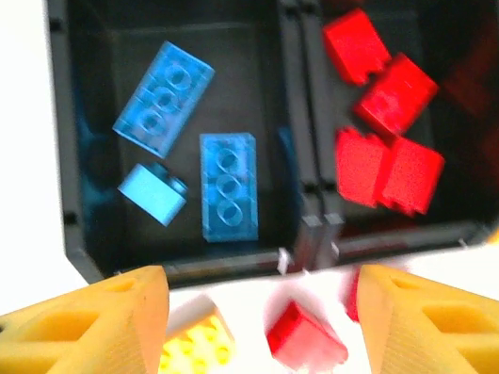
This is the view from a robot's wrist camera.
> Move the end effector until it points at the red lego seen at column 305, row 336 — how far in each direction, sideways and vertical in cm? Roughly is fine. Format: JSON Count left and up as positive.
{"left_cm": -3, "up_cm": -13}
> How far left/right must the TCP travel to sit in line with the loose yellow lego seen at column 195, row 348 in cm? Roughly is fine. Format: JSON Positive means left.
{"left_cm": 4}
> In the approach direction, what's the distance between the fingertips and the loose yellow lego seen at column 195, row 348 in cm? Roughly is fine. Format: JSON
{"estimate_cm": 8}
